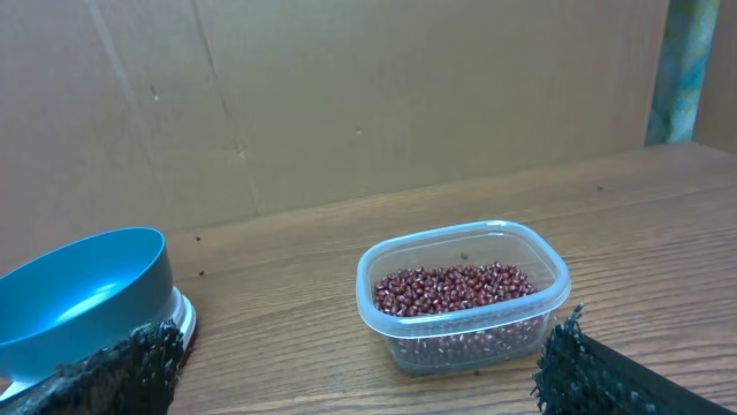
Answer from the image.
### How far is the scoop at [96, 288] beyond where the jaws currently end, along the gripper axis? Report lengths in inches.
10.0 inches.

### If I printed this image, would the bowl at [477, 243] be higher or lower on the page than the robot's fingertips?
Higher.

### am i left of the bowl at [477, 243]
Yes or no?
Yes.

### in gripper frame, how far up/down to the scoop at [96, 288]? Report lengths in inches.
7.0 inches down.

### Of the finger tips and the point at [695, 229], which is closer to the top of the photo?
The point at [695, 229].

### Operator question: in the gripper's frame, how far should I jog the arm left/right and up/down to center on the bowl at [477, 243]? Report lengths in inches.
4.0 inches right, then 4.1 inches down.

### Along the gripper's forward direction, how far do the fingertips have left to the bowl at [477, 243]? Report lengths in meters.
0.229 meters.

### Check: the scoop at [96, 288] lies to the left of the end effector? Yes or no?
Yes.

